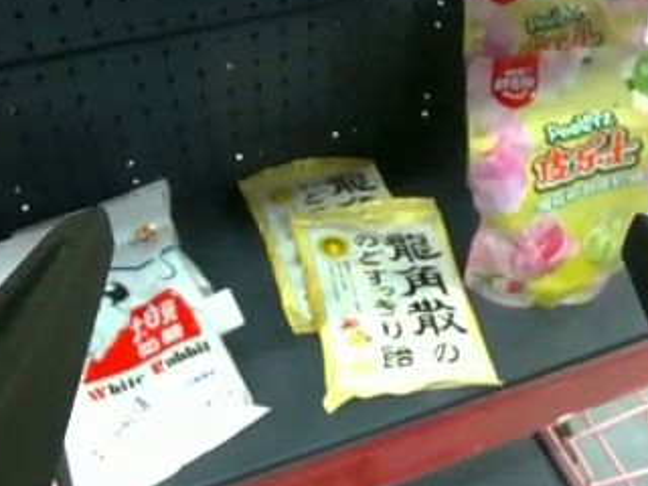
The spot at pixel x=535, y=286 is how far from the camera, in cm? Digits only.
53.3

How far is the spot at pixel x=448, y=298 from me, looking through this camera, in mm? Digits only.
530

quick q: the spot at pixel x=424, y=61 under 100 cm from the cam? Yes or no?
yes

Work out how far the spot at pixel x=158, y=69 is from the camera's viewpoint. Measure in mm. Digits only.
540

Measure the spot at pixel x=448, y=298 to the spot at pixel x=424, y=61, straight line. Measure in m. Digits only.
0.238

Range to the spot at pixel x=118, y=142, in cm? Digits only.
57.0

